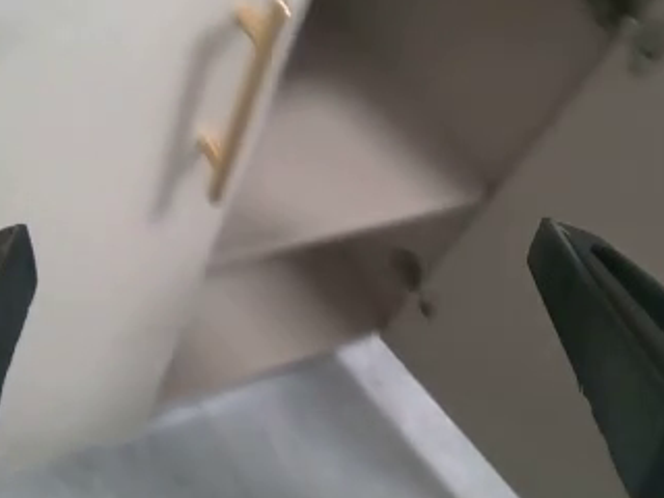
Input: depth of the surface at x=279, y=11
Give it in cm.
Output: The depth is 35.5 cm.
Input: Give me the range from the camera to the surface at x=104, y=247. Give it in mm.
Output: Somewhere near 440 mm.
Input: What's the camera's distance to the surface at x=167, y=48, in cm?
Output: I'd say 33.5 cm.
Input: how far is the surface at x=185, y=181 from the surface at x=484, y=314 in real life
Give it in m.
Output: Just about 0.522 m.
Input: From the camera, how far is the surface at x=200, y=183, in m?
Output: Estimated at 0.445 m.
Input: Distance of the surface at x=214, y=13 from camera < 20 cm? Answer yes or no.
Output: No.
